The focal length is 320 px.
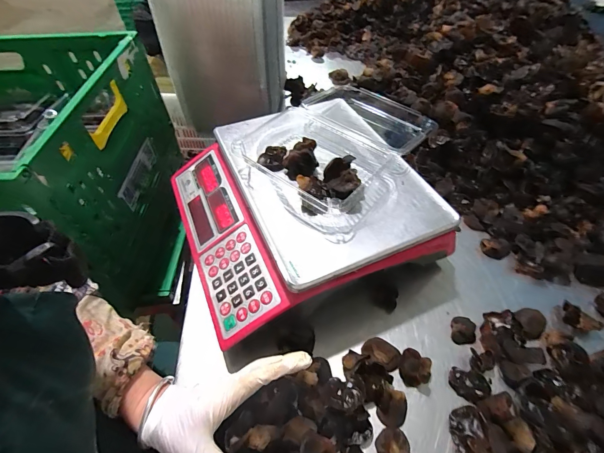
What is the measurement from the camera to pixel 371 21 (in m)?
0.936

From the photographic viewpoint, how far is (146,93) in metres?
0.619

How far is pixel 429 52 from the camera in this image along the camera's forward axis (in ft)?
1.962

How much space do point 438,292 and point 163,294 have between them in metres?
0.515

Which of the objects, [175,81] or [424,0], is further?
[424,0]

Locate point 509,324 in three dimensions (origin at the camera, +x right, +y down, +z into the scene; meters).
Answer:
(0.246, 0.117, 0.378)

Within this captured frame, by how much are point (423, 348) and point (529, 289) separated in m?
0.183

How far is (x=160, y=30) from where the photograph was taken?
508mm

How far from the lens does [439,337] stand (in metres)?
0.393

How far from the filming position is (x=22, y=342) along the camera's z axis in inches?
7.70

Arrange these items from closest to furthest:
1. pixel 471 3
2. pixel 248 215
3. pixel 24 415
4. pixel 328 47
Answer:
1. pixel 24 415
2. pixel 248 215
3. pixel 471 3
4. pixel 328 47

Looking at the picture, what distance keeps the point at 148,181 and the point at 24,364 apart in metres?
0.471

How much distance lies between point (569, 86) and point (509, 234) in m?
0.264

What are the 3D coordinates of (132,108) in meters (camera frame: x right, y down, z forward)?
(-0.302, -0.211, 0.567)

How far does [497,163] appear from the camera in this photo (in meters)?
0.517

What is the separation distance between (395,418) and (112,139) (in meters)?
0.552

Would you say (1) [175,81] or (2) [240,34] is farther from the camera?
(1) [175,81]

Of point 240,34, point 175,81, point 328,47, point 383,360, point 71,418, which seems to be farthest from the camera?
point 328,47

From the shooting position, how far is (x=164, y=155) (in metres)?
0.689

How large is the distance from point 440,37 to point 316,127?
0.329m

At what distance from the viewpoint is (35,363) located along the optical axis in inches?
7.78

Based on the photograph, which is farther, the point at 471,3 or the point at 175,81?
the point at 471,3

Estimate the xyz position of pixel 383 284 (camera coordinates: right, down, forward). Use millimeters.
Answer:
(108, 78, 424)
